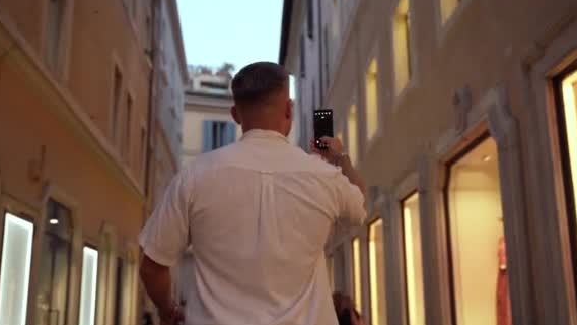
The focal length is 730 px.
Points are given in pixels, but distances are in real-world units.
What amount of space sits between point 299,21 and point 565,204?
81.6 ft

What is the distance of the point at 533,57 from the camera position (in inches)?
215

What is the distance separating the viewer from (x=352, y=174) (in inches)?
90.2

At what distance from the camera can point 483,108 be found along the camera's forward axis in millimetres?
6568

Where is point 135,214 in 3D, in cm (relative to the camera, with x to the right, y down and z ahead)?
(-385, 131, 1846)

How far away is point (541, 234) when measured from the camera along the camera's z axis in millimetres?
5281

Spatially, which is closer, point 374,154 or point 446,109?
point 446,109

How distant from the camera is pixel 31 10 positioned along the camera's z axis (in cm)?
921

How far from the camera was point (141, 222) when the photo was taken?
1951 centimetres

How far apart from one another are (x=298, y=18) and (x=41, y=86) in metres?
20.6

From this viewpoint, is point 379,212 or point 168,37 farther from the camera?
point 168,37

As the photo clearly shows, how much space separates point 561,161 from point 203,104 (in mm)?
38317

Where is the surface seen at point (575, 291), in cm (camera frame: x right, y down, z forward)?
(189, 85, 485)

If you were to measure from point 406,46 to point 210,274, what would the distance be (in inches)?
356

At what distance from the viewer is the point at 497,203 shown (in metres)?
7.28

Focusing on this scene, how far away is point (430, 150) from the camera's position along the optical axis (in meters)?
8.63

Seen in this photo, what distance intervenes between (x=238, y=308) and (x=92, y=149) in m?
11.4

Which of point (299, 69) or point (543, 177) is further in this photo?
point (299, 69)

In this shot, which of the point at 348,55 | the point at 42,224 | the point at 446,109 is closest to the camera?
the point at 446,109

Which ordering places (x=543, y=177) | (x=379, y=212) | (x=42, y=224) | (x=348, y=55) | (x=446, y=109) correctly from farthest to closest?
(x=348, y=55)
(x=379, y=212)
(x=42, y=224)
(x=446, y=109)
(x=543, y=177)

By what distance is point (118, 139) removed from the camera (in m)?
15.8

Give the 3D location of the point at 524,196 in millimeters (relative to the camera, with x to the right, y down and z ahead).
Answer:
(1828, 263, 5692)

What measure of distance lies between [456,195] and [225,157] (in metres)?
6.43
